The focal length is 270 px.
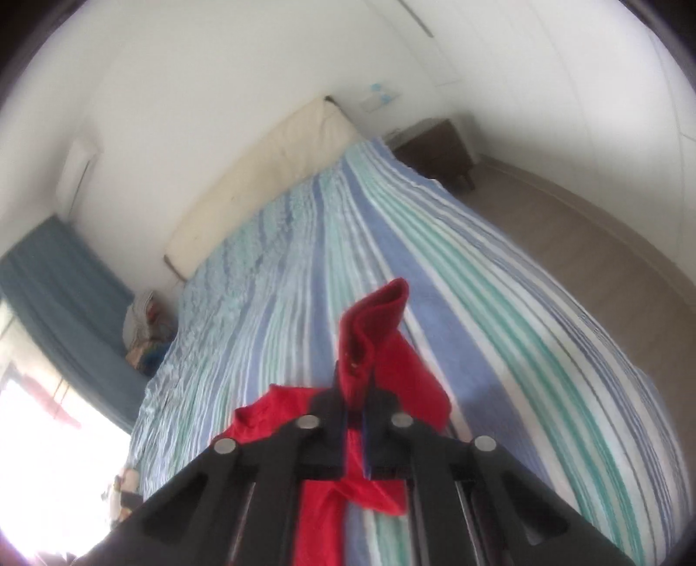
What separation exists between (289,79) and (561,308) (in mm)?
1677

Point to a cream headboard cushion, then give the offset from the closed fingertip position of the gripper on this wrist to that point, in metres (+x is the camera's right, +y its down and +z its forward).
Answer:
[261,182], offset (-0.533, -0.731, 1.301)

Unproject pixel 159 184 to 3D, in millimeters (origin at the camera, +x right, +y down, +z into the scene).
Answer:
(-1360, -819, 1426)

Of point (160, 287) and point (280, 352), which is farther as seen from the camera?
point (160, 287)

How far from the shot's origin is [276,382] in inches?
19.83

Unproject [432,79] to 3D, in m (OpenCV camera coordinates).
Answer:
(0.508, -1.359, 1.191)

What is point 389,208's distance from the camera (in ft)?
2.343

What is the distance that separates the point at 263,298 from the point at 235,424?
538 mm

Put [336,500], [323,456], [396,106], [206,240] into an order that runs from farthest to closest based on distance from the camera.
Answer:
[206,240], [396,106], [336,500], [323,456]

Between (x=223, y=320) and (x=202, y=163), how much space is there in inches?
43.02

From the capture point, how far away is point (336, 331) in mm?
497

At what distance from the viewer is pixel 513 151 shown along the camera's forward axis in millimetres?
1065

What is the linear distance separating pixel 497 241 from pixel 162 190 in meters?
2.032

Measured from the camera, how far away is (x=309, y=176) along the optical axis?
1428 millimetres

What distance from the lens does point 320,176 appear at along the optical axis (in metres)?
1.338

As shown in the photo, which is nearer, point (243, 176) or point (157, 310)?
point (243, 176)

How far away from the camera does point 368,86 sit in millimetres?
1248

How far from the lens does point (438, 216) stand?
20.96 inches

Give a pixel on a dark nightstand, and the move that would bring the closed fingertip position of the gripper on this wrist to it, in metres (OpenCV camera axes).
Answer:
(439, 148), offset (0.468, -0.832, 1.070)
